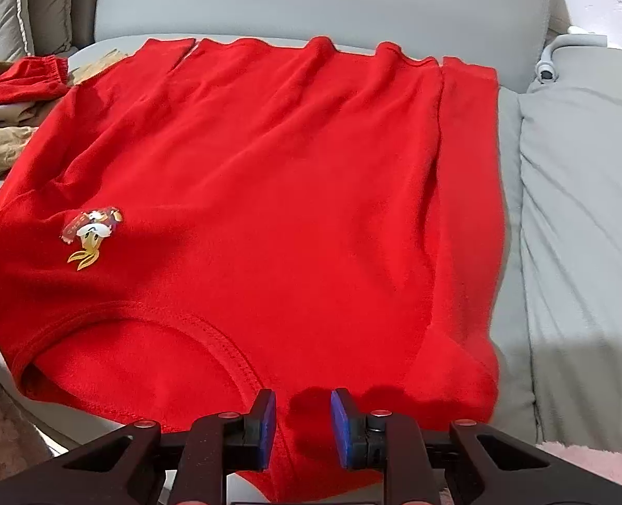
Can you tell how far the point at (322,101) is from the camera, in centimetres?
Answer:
39.2 centimetres.
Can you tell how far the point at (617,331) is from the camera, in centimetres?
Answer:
21.3 centimetres.
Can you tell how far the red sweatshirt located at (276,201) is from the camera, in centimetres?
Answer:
28.2 centimetres.
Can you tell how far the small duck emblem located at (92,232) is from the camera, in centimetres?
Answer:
23.8 centimetres.
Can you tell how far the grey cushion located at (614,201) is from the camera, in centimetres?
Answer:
28.1 centimetres.
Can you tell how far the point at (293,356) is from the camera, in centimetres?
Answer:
19.2 centimetres.
